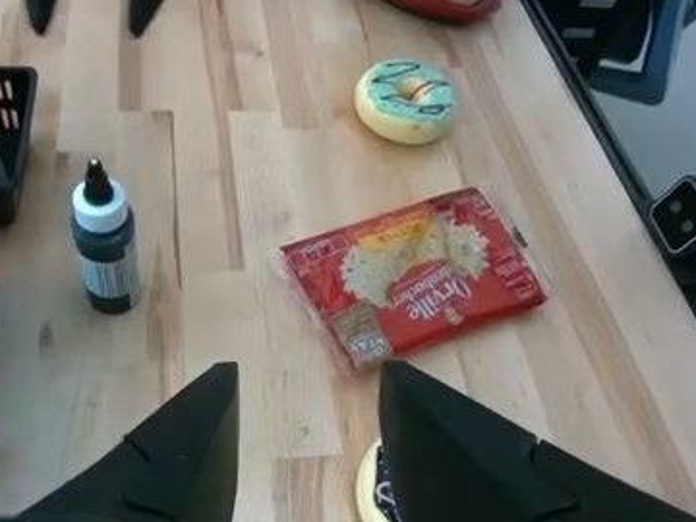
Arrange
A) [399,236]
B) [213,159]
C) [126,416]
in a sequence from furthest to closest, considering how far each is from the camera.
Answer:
[213,159], [399,236], [126,416]

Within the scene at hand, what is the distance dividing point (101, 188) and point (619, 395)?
13.54 inches

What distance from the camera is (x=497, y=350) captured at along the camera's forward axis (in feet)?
1.40

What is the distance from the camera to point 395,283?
1.375 feet

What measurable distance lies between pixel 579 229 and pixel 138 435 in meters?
0.48

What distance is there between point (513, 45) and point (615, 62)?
36.2cm

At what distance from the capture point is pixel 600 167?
55.4 centimetres

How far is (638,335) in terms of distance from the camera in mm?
459

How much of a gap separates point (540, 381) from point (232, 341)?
19.8 centimetres

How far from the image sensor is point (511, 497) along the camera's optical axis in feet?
0.21

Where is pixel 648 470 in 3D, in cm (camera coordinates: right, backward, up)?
(17.8, -40.1, -12.6)

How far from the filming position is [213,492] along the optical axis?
72 millimetres

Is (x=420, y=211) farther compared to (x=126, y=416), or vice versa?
(x=420, y=211)

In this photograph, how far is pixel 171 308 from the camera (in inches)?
15.32

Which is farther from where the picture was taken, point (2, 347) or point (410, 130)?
point (410, 130)

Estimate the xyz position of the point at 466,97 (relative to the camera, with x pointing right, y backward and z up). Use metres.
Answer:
(0.101, -0.572, 0.143)

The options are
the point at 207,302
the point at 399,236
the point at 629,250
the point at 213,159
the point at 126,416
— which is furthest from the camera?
the point at 629,250

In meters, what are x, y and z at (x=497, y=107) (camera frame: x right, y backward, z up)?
(0.128, -0.573, 0.134)

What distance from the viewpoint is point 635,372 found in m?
0.44

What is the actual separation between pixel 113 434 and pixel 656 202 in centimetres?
42.5

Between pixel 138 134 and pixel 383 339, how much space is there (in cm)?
24.6

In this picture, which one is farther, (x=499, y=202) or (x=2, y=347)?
(x=499, y=202)

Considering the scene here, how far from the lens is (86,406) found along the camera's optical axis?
1.118 feet
